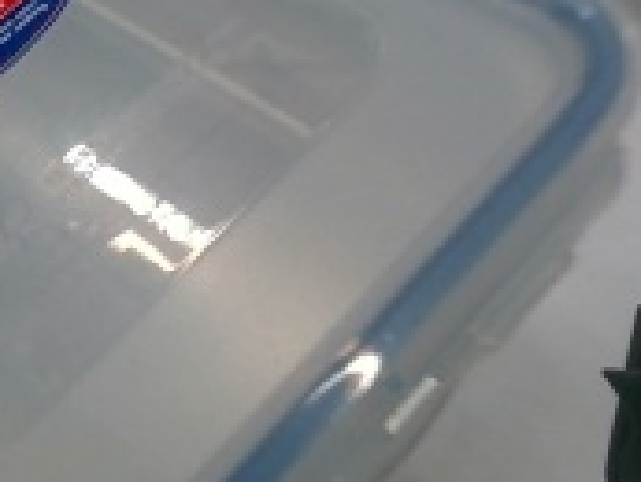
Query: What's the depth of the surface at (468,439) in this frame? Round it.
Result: 16 cm
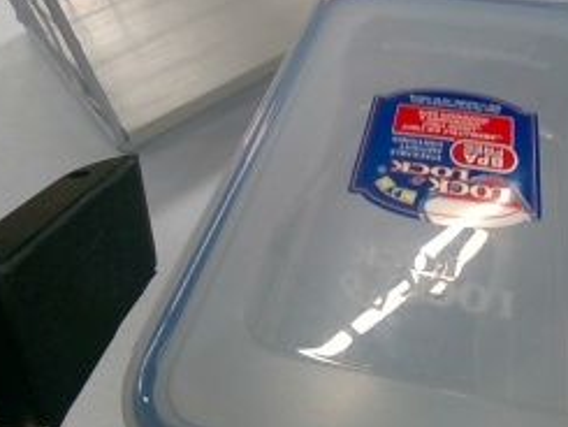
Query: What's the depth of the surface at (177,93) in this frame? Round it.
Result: 26 cm
